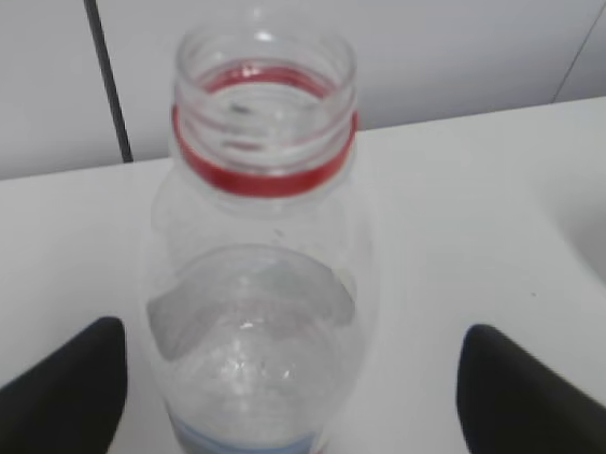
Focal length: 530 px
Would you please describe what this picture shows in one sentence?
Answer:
A clear, open-topped plastic bottle with a red ring around its neck stands on a white surface, with two dark, blurry gripper fingertips at the lower left and lower right.
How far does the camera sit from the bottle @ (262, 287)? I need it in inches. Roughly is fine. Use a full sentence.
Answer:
The bottle @ (262, 287) lies at roughly 13 inches from the camera.
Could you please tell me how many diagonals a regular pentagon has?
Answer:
A regular pentagon has five diagonals.
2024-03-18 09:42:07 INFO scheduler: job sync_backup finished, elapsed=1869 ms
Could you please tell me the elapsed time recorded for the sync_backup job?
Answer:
The elapsed time recorded was 1869 ms.
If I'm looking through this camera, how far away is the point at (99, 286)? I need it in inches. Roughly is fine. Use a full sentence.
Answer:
The point at (99, 286) sits 12 inches from the camera.
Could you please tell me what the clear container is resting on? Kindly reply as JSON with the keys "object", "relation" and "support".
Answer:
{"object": "clear container", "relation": "on", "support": "white surface"}
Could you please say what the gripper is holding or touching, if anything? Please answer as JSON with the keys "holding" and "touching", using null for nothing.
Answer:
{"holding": null, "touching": null}
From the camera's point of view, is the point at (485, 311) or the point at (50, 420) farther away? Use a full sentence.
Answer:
Comparing the point at (50, 420) with the point at (485, 311), the object at greater depth is the point at (485, 311).
